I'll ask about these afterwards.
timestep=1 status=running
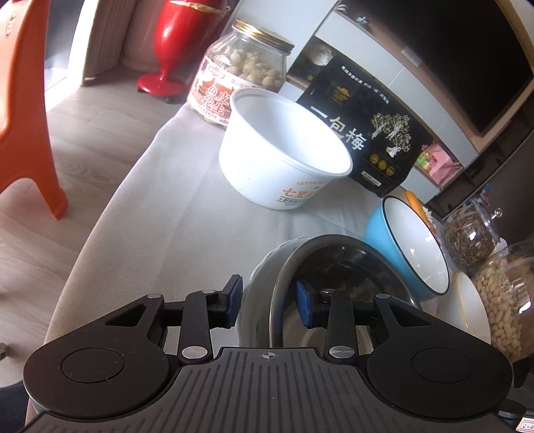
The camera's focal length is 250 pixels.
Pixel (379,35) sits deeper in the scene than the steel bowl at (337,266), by 96 centimetres.
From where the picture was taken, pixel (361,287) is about 21 centimetres away.
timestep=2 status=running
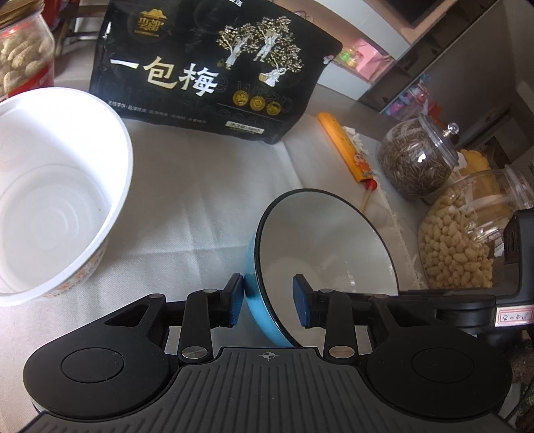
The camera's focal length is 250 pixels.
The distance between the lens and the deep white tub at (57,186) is 16 centimetres.
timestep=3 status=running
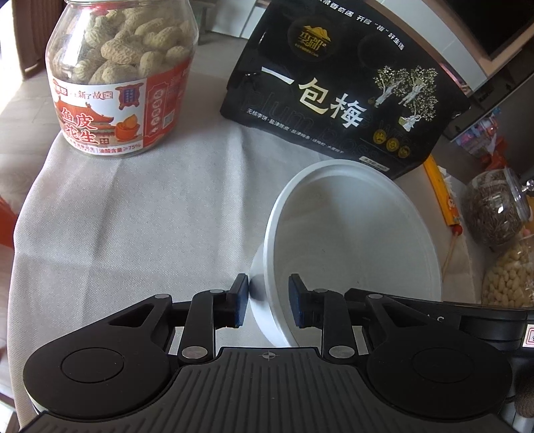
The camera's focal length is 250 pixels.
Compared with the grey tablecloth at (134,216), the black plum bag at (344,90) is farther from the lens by 4 centimetres.
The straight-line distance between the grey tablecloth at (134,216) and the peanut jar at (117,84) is 9 centimetres.
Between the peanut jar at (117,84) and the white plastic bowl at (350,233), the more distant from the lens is the white plastic bowl.
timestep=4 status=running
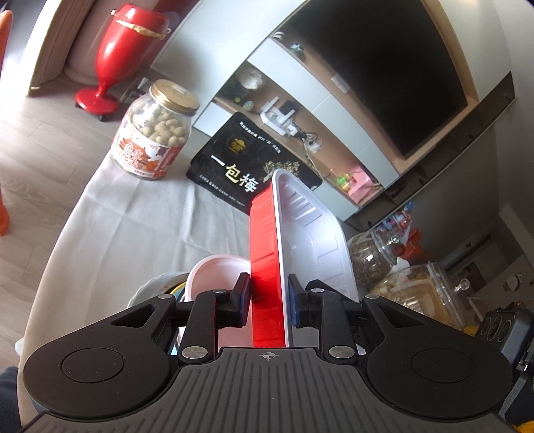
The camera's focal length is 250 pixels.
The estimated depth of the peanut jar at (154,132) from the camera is 34 centimetres.
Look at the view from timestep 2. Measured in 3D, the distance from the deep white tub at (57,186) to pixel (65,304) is 10 centimetres.
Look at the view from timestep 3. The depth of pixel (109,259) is 15 centimetres.
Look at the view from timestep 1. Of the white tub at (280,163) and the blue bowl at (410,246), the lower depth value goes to the white tub.
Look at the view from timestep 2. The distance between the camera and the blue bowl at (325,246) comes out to 21 centimetres.
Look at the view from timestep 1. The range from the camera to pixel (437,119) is 143 centimetres.
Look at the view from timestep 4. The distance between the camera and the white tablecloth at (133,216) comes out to 33 centimetres.
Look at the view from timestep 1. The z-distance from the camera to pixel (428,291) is 21 centimetres.
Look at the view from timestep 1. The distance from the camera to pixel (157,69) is 109 centimetres.
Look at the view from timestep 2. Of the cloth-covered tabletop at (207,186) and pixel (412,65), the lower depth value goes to the cloth-covered tabletop at (207,186).
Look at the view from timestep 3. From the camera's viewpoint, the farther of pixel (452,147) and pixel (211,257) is pixel (452,147).
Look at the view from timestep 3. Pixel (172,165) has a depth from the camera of 19 centimetres.
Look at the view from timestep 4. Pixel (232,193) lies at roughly 50 centimetres from the camera.
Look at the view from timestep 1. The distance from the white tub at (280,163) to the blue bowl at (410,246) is 24 centimetres.
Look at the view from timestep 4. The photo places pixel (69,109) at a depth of 80 centimetres.
